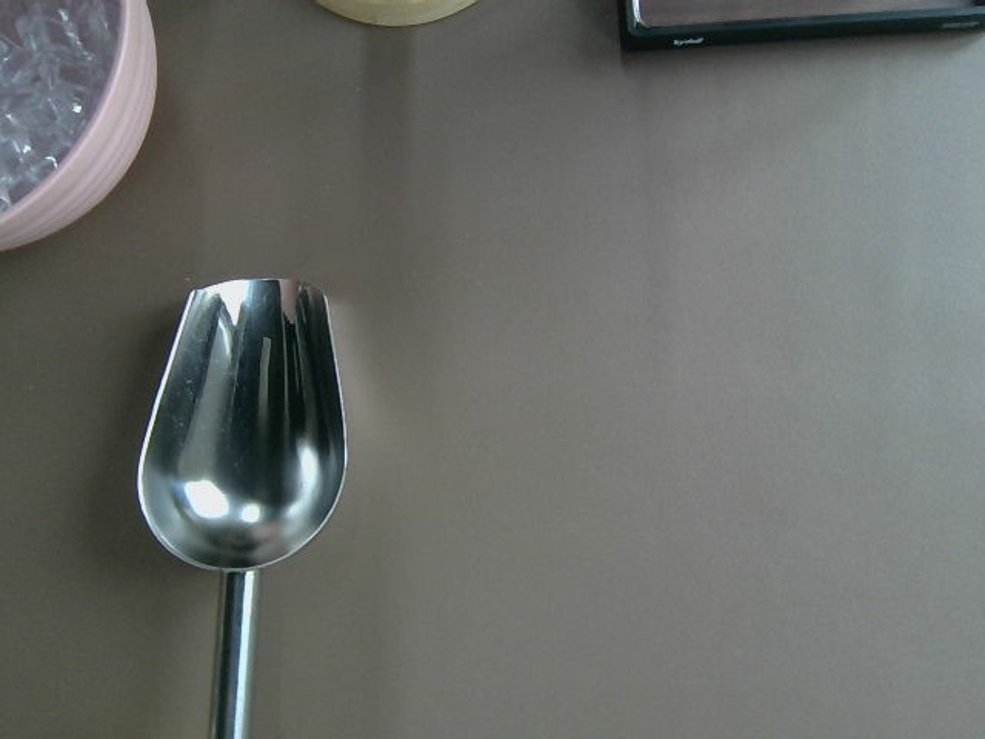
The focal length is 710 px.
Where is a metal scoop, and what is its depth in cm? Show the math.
Pixel: (240, 476)
Edge pixels: (138, 477), (320, 529)
Span in the image = √((320 − 138)² + (529 − 477)²) = 189 px
Actual span ≈ 9.1 cm
Distance from the camera = focal length × actual span / span in the image = 710 × 9.1 / 189 = 34.2 cm
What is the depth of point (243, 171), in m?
0.388
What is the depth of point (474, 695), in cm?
37.1
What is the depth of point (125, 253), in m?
0.385
